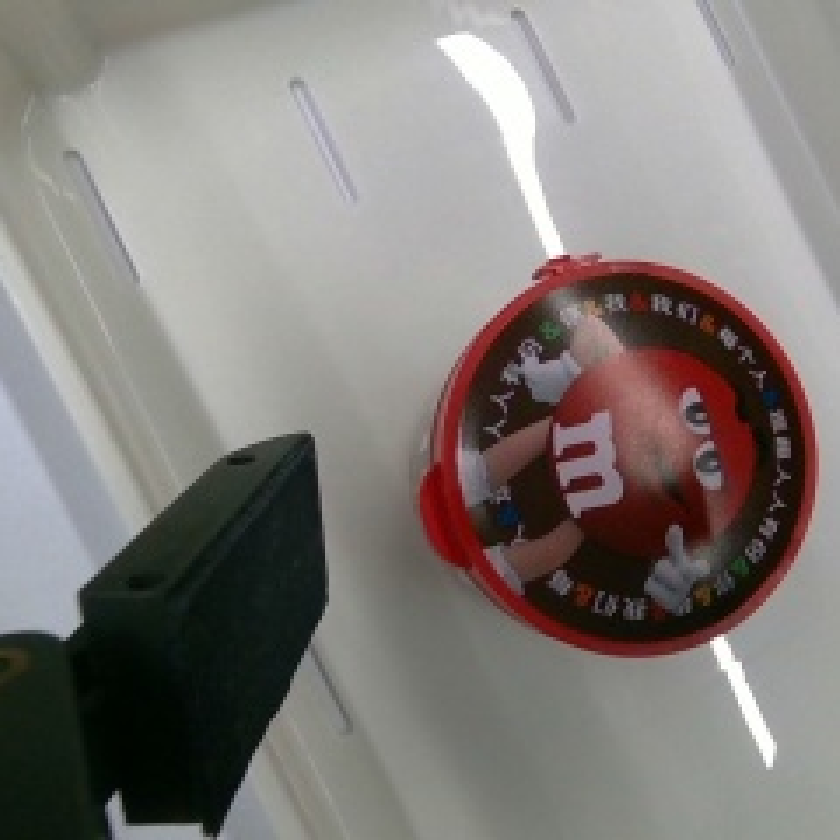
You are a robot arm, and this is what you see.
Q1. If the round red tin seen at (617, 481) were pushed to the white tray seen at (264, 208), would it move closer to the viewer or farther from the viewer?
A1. farther

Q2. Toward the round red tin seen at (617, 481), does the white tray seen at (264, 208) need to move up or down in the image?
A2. down

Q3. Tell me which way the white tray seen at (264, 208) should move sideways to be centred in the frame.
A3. right

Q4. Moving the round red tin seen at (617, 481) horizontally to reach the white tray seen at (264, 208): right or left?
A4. left

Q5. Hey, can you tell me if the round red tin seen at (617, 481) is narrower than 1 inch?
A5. Nope.

